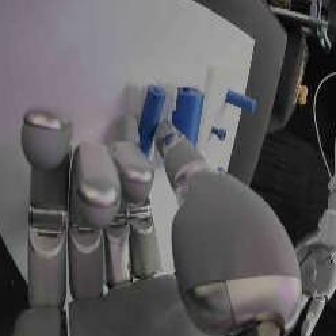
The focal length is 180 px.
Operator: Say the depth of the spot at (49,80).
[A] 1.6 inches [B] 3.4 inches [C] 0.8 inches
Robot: B
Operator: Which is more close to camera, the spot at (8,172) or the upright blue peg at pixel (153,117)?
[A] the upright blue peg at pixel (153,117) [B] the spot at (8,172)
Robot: B
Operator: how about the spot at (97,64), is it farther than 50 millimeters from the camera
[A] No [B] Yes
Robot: B
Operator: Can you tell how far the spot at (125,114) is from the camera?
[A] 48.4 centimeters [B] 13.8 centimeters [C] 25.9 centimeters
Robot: B
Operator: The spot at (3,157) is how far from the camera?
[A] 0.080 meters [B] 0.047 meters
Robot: A
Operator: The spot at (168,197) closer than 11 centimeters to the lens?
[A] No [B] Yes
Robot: A
